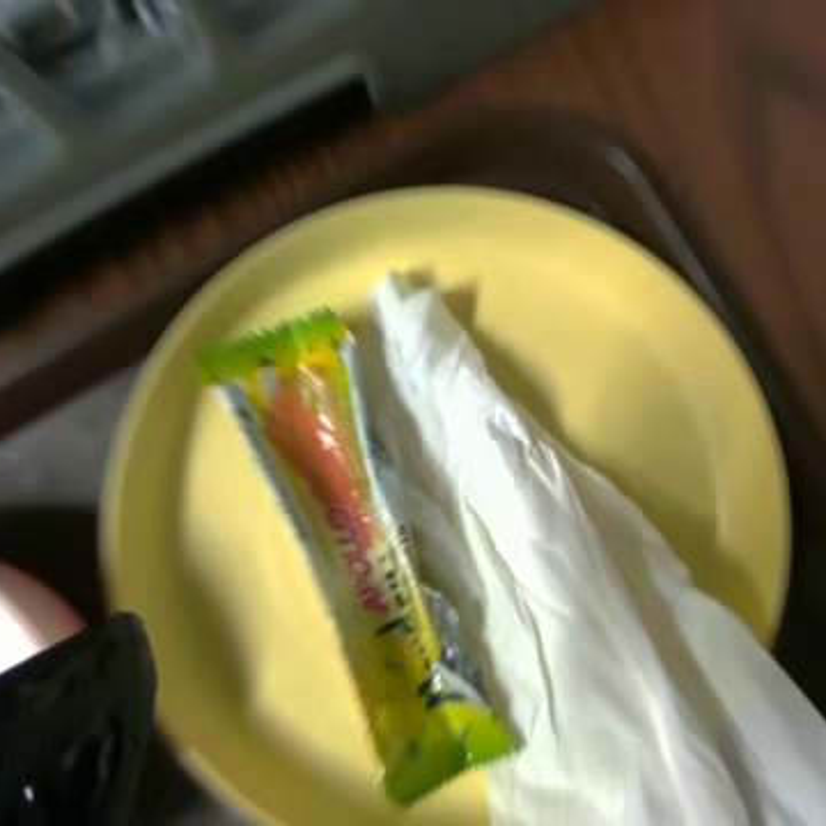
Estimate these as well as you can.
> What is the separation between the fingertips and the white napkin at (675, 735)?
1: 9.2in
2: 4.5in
2: 4.5in
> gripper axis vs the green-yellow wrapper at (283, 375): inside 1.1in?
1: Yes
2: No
2: No
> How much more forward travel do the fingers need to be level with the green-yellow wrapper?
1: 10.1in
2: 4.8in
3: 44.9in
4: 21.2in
2: 4.8in
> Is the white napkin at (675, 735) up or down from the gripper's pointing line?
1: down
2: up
1: down
